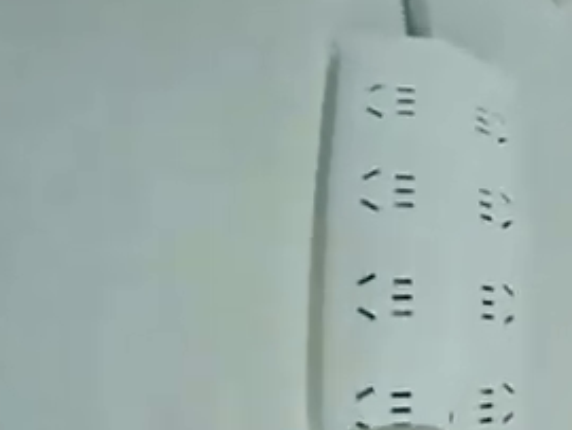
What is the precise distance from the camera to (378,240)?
0.610 feet

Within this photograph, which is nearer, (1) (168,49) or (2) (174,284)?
(2) (174,284)

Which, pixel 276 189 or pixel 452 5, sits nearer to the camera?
pixel 276 189

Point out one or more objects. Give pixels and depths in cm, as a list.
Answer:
- strip (416, 221): 18.5 cm

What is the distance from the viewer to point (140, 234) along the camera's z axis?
0.652ft

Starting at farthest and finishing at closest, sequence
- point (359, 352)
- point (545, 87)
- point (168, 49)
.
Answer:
point (545, 87), point (168, 49), point (359, 352)

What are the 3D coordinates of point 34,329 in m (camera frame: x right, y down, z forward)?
(-0.121, 0.044, 0.181)

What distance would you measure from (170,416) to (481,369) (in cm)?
13.8

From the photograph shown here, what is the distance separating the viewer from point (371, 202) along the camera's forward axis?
0.631ft

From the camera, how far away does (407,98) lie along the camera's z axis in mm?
208

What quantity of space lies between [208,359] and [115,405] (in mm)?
49

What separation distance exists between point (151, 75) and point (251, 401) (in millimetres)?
168

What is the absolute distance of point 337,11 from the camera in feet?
0.812

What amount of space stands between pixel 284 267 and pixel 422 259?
2.44 inches

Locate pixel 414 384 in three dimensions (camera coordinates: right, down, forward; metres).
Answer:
(0.050, 0.068, 0.164)

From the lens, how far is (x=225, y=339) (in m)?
0.190

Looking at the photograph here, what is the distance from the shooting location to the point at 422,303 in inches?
6.86

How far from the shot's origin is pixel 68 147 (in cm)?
20.6
